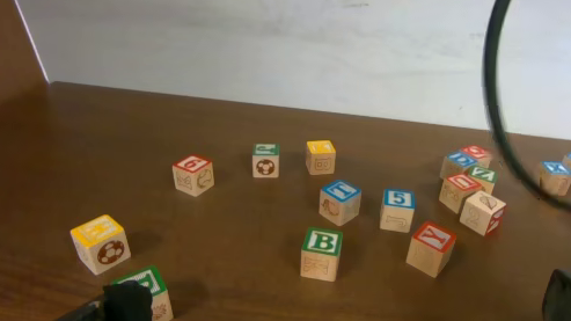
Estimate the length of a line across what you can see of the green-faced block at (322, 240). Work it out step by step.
True span ~ 3.0 cm
Edge pixels: (306, 238), (341, 244)
Apparent span = sqrt((341 - 306)**2 + (244 - 238)**2) = 36 px
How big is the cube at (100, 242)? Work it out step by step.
True span ~ 4.1 cm
Edge pixels: (90, 221), (113, 266)
Apparent span = sqrt((113 - 90)**2 + (266 - 221)**2) = 51 px
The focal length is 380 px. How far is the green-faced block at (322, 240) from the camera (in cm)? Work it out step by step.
Depth = focal length * true span / apparent span = 380 * 3.0 / 36 = 31.7 cm
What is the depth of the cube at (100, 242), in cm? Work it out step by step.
Depth = focal length * true span / apparent span = 380 * 4.1 / 51 = 30.5 cm
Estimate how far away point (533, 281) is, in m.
0.34
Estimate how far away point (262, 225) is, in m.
0.37
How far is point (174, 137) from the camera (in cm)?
51.5
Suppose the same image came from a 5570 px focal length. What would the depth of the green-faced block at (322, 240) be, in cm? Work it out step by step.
Depth = focal length * true span / apparent span = 5570 * 3.0 / 36 = 464.2 cm
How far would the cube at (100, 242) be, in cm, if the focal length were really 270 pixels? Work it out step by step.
Depth = focal length * true span / apparent span = 270 * 4.1 / 51 = 21.7 cm
